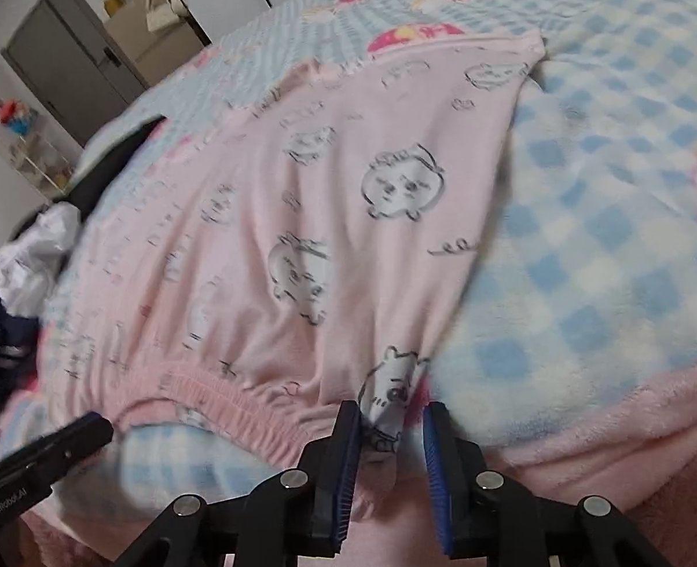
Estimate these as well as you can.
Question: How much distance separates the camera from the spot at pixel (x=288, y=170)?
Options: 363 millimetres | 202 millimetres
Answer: 202 millimetres

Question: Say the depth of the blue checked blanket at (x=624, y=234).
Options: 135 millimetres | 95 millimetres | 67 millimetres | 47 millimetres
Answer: 95 millimetres

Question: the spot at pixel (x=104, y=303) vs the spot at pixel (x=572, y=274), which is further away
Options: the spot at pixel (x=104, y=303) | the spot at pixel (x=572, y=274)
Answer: the spot at pixel (x=104, y=303)

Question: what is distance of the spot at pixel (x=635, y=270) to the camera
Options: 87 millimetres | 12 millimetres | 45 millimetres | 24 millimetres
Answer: 87 millimetres

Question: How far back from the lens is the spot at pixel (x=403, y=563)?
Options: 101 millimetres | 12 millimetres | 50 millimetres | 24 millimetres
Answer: 101 millimetres

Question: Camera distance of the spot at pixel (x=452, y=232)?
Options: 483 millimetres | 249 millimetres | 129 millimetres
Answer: 129 millimetres

